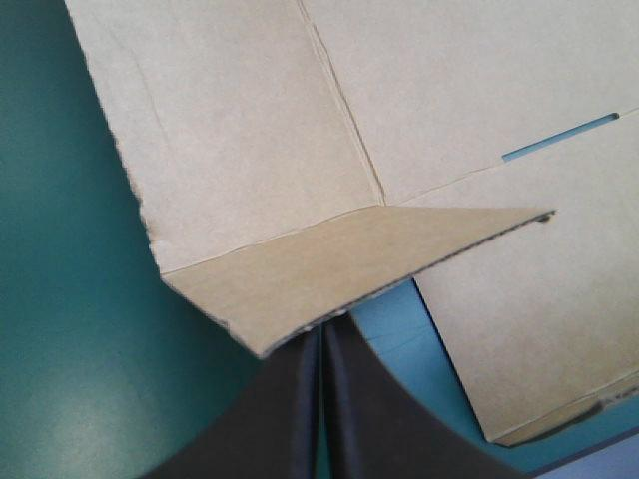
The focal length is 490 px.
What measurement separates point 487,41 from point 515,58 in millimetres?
16

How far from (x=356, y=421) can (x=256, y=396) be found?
0.058 ft

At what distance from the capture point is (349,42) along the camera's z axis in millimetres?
240

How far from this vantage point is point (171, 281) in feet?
0.63

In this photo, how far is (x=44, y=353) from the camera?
0.20 m

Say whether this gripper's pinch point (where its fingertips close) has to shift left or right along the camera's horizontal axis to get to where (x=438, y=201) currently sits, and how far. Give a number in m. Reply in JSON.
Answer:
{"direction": "right", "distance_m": 0.054}

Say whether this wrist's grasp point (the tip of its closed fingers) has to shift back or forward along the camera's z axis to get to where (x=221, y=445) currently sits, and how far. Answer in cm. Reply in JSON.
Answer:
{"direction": "back", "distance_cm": 5.4}

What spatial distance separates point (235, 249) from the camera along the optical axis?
8.31 inches

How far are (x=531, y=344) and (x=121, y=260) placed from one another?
0.18 meters

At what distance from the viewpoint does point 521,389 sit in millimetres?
203

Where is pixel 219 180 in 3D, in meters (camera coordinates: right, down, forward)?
(-0.043, -0.016, 0.219)

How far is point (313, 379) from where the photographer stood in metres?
0.09

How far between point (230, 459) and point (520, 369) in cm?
17.5

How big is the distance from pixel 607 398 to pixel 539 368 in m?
0.03

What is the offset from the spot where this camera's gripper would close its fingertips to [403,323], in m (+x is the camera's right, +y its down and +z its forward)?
(0.036, 0.014, 0.088)

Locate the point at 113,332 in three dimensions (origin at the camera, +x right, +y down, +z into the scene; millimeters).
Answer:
(-83, 49, 204)

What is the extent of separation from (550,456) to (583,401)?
0.085 feet

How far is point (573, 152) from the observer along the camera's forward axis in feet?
0.75

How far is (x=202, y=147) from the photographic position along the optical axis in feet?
0.73

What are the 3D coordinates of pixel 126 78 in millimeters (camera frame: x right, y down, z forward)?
(-86, -63, 227)

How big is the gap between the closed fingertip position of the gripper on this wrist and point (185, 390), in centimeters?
10.4

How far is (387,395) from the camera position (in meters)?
0.08
